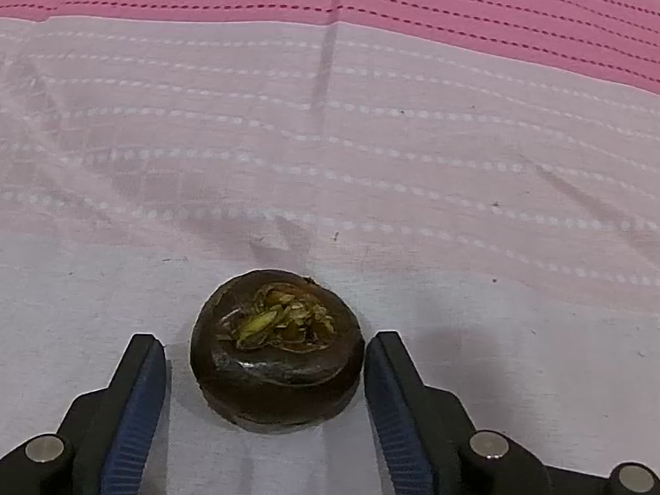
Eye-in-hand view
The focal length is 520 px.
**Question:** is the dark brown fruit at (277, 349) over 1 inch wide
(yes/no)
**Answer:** yes

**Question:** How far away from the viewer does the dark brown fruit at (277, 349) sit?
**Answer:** approx. 4 inches

